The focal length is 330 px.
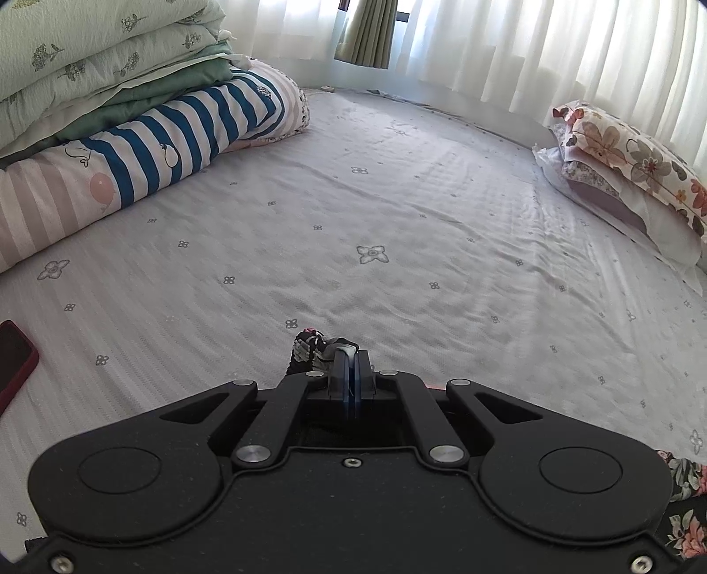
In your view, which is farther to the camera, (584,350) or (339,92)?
(339,92)

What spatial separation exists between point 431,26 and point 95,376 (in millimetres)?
1591

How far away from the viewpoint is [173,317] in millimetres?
267

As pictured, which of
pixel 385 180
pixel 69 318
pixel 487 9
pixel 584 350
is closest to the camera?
pixel 69 318

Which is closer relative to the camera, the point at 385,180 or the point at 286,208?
the point at 286,208

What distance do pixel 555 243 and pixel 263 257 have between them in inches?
21.27

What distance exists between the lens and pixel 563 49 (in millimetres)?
910

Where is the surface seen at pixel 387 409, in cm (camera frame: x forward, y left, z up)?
(9.7, -1.1, -4.1)

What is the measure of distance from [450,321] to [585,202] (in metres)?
0.829

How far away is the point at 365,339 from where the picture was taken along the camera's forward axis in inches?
11.68

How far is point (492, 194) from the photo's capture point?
667mm

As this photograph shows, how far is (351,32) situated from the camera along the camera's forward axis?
3.657ft

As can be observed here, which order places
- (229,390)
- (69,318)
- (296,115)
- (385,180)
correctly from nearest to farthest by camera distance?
1. (229,390)
2. (69,318)
3. (385,180)
4. (296,115)

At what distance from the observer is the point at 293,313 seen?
30.4 cm

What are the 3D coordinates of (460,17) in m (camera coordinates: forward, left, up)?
(1.030, -0.459, 1.115)

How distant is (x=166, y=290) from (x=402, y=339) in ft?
0.770

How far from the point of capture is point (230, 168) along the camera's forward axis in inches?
20.31

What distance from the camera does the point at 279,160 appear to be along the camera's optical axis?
0.572 metres

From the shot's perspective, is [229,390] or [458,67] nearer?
[229,390]

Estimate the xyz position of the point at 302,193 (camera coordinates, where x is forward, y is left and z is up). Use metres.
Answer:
(0.487, 0.076, 0.129)

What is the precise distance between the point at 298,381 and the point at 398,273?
0.292m

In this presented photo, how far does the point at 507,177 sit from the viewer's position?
813 mm
